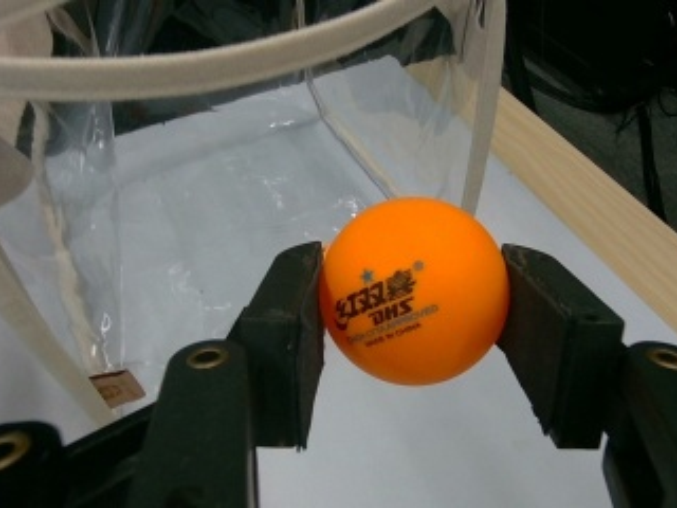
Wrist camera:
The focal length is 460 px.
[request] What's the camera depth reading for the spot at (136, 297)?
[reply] 33 cm
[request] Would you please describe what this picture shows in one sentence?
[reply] A black two-fingered gripper holds an orange ping-pong ball above a white surface, next to a clear plastic container with beige trim.
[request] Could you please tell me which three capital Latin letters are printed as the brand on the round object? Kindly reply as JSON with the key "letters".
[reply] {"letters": "DHS"}
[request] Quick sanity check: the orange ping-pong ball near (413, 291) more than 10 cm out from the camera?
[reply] no
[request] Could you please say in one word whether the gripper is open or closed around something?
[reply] Closed
